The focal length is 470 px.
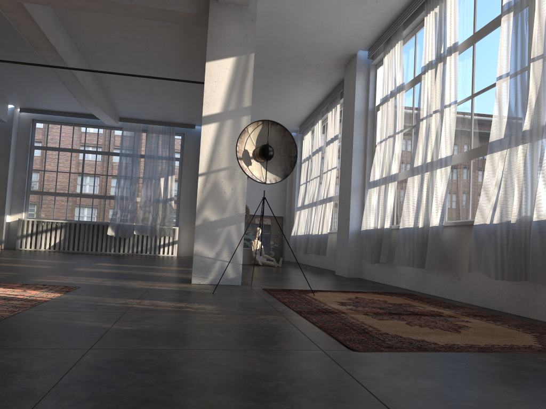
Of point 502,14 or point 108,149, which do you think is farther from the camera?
point 108,149

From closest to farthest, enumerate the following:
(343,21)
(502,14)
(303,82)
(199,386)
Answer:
(199,386) → (502,14) → (343,21) → (303,82)

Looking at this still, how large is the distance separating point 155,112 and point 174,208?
2.92 m

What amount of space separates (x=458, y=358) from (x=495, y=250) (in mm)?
2076

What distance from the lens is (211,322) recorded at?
300 cm

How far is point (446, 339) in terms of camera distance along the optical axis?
282 centimetres

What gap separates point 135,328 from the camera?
2685mm

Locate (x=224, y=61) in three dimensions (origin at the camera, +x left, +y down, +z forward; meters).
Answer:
(0.84, -1.89, 5.81)

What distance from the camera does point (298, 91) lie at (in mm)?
10625

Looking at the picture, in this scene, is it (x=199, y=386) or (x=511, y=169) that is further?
(x=511, y=169)

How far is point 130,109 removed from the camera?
42.2ft

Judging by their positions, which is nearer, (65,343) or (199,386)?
(199,386)

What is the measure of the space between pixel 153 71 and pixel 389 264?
6385 millimetres

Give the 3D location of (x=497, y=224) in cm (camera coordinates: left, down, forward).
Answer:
(-181, 9, 418)

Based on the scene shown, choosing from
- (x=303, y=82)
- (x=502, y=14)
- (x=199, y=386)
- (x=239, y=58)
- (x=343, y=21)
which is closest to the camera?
(x=199, y=386)

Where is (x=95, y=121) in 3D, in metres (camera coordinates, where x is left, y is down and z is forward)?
(5.84, -2.75, 13.93)

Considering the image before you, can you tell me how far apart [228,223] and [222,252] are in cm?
35

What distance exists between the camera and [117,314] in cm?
314

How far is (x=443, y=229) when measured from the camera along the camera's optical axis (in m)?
5.53

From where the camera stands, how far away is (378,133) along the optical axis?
8064 millimetres

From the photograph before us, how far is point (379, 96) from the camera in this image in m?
8.15

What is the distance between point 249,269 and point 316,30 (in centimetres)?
442

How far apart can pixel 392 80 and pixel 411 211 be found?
2.41 meters
